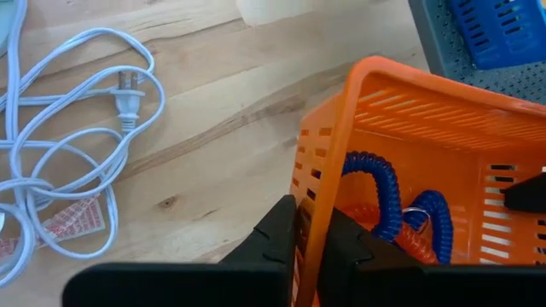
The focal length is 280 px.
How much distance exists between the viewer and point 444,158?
160 mm

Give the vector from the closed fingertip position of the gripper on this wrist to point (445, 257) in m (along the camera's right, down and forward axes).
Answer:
(0.080, 0.034, 0.035)

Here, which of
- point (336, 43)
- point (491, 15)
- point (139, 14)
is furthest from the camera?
point (336, 43)

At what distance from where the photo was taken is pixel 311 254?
0.076 m

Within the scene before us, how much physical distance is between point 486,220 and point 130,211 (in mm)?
270

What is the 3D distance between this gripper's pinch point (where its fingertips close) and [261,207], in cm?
19.6

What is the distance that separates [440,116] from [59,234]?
259mm

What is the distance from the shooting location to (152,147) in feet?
0.851

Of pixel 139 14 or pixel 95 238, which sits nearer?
pixel 95 238

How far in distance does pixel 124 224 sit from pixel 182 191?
0.189 ft

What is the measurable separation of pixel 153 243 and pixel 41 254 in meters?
0.084

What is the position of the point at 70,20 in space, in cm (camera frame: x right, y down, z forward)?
(-17.9, -11.9, 23.9)

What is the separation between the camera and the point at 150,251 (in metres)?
0.253

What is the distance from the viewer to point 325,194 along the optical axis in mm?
74

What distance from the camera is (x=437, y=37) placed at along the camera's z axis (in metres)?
0.228

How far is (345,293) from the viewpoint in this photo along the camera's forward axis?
0.210 feet

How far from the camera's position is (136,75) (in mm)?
241

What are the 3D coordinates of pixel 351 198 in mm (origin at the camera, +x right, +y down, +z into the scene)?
(38, 21, 139)

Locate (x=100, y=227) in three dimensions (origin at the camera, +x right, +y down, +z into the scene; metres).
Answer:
(-0.151, 0.061, 0.237)

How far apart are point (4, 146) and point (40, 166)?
29 mm

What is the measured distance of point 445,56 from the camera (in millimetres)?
230

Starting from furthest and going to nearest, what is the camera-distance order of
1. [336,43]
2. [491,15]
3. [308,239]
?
[336,43] > [491,15] > [308,239]

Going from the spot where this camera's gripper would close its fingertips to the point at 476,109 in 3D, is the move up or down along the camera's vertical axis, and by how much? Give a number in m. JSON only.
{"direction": "up", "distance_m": 0.035}

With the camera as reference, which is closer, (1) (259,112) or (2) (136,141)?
(2) (136,141)

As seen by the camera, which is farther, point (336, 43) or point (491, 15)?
point (336, 43)

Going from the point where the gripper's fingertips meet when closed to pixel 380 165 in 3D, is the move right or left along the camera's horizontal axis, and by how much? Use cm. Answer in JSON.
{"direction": "right", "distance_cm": 3.6}

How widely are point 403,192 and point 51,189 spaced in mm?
241
